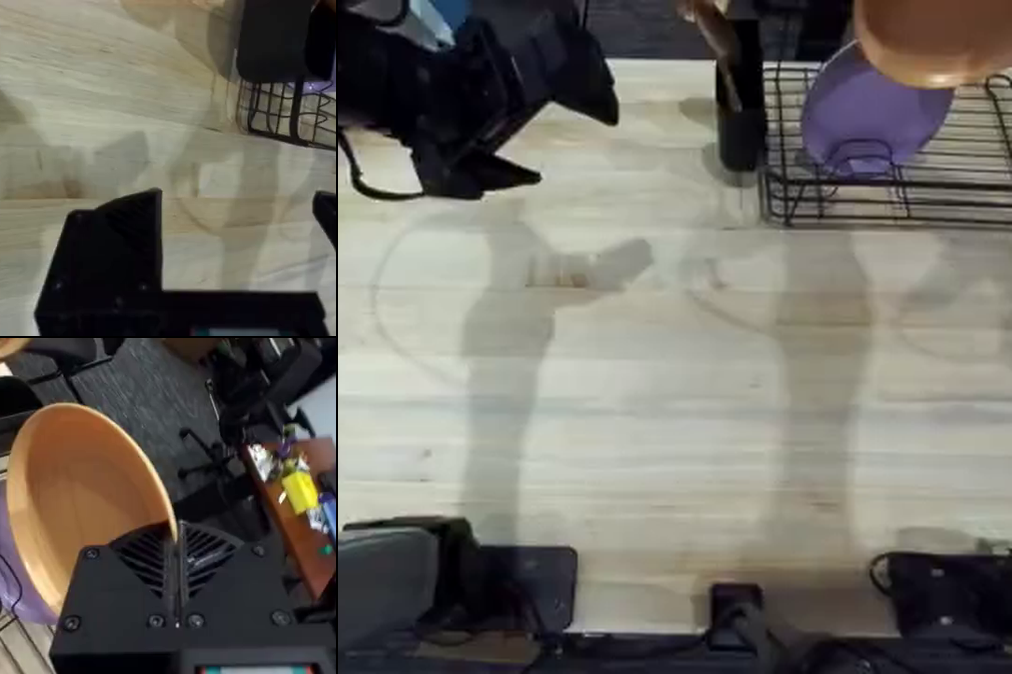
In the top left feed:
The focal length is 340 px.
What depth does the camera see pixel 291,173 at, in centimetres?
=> 58.6 cm
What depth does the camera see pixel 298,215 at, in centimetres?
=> 62.1 cm
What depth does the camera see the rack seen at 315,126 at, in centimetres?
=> 60.8 cm
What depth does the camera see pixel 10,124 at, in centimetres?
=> 28.9 cm
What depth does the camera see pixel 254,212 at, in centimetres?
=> 53.2 cm
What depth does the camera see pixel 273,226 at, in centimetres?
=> 57.4 cm
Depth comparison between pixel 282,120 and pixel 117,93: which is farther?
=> pixel 282,120
